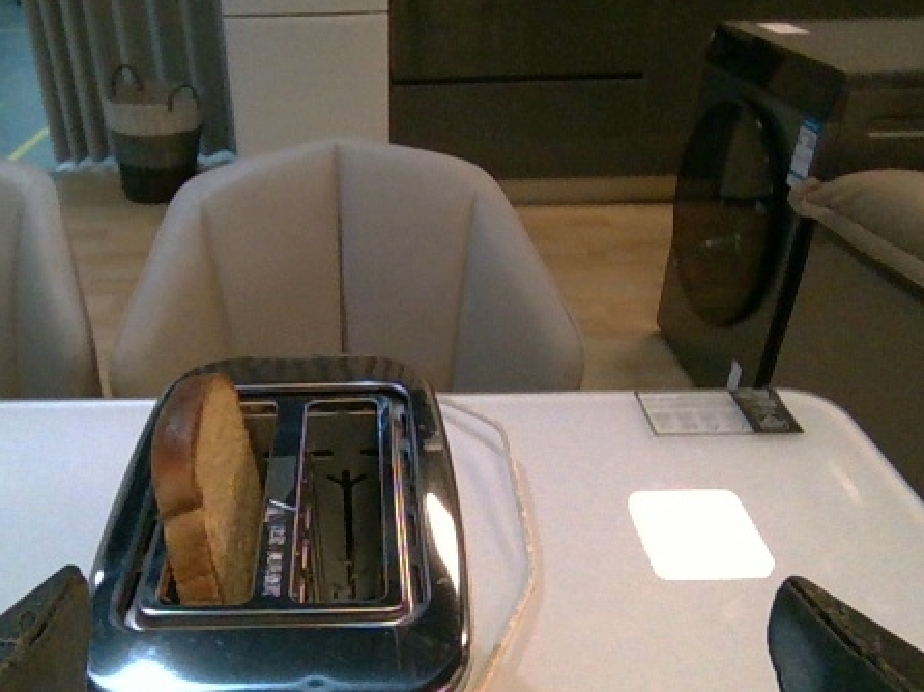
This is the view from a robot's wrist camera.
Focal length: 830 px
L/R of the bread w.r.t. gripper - Left.
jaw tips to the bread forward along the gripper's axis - 21.0 cm.
